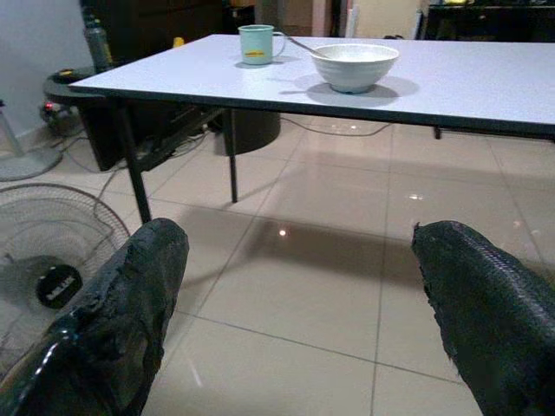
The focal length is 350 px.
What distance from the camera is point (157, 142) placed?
891 millimetres

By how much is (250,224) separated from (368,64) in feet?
2.892

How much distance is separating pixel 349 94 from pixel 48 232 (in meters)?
0.683

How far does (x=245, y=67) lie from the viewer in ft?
2.561

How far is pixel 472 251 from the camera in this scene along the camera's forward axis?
7.6 centimetres

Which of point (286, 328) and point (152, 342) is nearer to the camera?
point (152, 342)

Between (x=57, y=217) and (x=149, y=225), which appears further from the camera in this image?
(x=57, y=217)

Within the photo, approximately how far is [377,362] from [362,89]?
2.176 feet

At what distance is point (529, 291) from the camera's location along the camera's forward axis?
64 mm

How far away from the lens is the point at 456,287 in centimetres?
8.1

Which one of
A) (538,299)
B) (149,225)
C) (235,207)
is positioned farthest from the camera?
(235,207)

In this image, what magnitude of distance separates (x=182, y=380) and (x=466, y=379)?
0.916 metres

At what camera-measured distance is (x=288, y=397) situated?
0.820m

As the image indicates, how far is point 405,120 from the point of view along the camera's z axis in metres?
0.530

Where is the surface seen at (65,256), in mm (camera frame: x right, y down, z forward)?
(-460, 111, 770)

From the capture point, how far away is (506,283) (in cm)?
6.7

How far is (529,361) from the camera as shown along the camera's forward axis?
0.199 ft

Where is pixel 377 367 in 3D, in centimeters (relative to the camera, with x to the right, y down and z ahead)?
(25.2, 40.1, 87.1)

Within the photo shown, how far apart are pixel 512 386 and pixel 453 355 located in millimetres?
21

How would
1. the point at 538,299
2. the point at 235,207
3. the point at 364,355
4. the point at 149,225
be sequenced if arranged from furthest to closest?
1. the point at 235,207
2. the point at 364,355
3. the point at 149,225
4. the point at 538,299

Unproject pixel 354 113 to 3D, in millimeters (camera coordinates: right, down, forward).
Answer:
(121, -143, 548)

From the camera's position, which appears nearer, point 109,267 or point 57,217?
point 109,267

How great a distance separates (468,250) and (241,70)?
754 millimetres
